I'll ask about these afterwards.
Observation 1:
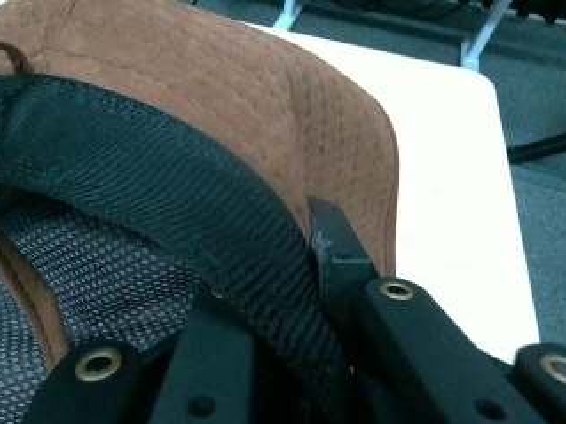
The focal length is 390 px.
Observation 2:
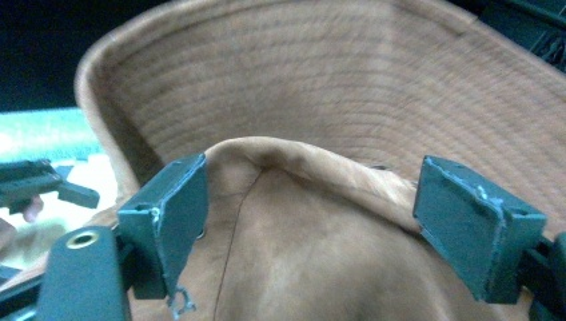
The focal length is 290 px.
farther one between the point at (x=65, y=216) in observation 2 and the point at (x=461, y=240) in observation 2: point at (x=65, y=216) in observation 2
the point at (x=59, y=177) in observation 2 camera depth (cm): 31.1
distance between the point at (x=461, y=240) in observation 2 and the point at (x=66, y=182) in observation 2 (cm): 37.0
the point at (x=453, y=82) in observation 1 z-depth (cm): 40.5
